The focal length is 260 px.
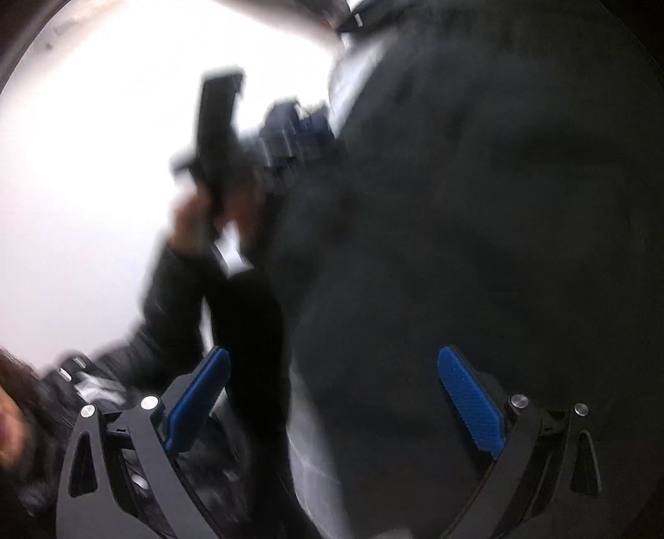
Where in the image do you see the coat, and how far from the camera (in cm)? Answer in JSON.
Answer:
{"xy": [477, 207], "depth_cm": 13.7}

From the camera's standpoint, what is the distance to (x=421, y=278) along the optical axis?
0.167m

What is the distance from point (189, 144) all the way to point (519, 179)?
1.127 metres

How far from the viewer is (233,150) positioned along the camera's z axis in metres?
0.208

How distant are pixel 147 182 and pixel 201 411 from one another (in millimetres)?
1048

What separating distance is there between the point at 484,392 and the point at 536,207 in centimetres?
10.2

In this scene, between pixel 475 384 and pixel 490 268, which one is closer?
pixel 475 384

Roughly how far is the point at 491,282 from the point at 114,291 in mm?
1074

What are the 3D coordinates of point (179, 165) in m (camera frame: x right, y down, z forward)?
(-0.154, -0.113, 0.202)

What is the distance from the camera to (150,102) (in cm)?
70.3

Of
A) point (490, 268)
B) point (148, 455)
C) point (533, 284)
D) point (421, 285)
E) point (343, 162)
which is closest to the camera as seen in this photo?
point (148, 455)

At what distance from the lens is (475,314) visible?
130mm

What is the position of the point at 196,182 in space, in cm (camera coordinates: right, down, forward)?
(-13.9, -9.8, 21.8)

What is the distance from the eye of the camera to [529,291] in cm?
10.5

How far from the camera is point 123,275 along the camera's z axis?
711 mm

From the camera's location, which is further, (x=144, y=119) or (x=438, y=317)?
(x=144, y=119)

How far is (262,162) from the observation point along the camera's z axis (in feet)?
0.712

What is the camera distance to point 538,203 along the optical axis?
0.102 meters
